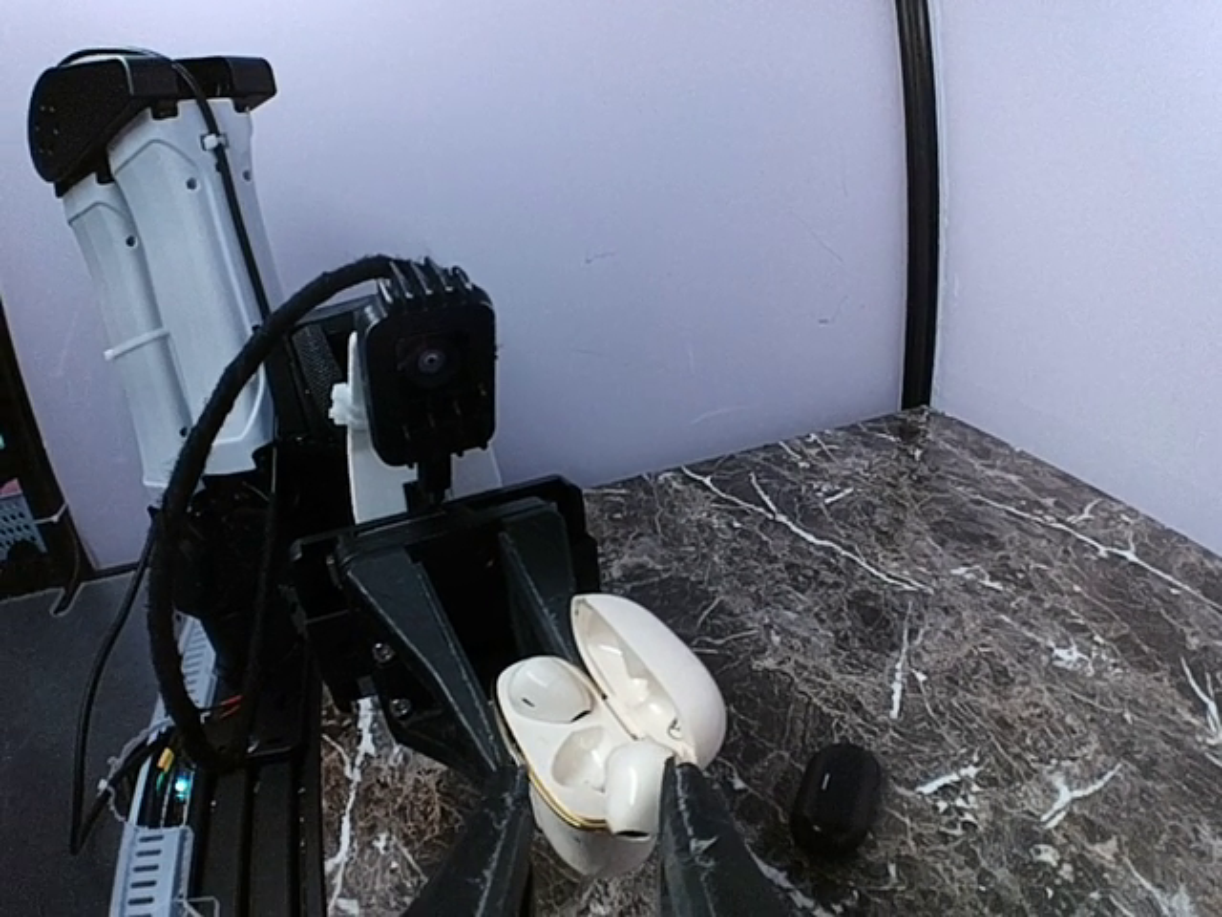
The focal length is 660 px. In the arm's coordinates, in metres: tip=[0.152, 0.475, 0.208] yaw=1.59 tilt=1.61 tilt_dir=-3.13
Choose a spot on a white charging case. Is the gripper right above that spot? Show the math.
White charging case: pixel (646, 688)
Spot straight below the gripper: (602, 846)
Gap right in the image ≈ 0.010 m
Gap up in the image ≈ 0.033 m
Image right, in the arm's axes = (cos(yaw), sin(yaw)) = (cos(1.59), sin(1.59)) = (-0.019, 1.000)
Image up, in the arm's axes = (-sin(yaw), cos(yaw)) = (-1.000, -0.019)
Move = gap right × image right + gap up × image up = 0.010 × (-0.019, 1.000) + 0.033 × (-1.000, -0.019) = (-0.033, 0.009) m
Goal = tip + move = (0.152, 0.475) + (-0.033, 0.009) = (0.119, 0.484) m
Distance to move = √((-0.033)² + 0.009²) = 0.034 m
Lined up (within 0.02 m)? 0.034 ≥ 0.02, so no
